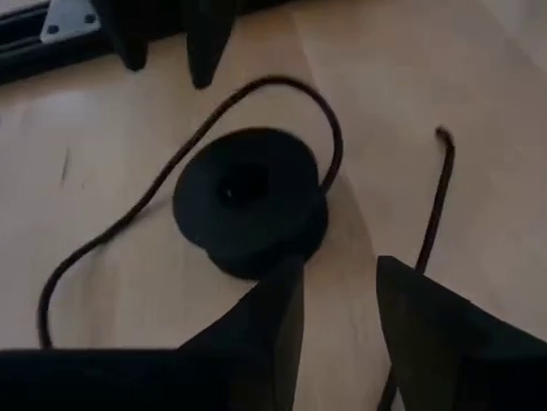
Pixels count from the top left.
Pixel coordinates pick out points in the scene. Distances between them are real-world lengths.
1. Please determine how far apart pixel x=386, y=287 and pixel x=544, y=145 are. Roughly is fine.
0.15 m.
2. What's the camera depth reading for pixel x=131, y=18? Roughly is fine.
0.19 m.
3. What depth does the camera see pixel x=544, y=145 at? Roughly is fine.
0.18 m.
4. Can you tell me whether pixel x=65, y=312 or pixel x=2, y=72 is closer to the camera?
Pixel x=65, y=312.
